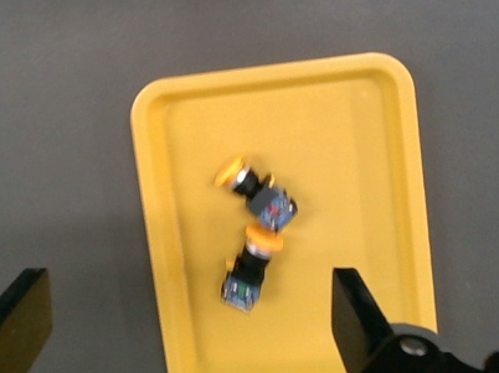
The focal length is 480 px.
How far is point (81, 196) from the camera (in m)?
0.515
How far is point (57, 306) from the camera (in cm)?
53.0
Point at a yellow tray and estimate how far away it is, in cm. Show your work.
Location: (327, 123)
Endpoints: (150, 252), (426, 217)
Apparent size = sqrt((426 - 150)^2 + (252 - 217)^2) = 278 px
True size ≈ 26.5 cm
Depth = focal length * true size / apparent size = 480 * 26.5 / 278 = 45.8 cm
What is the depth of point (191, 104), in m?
0.488
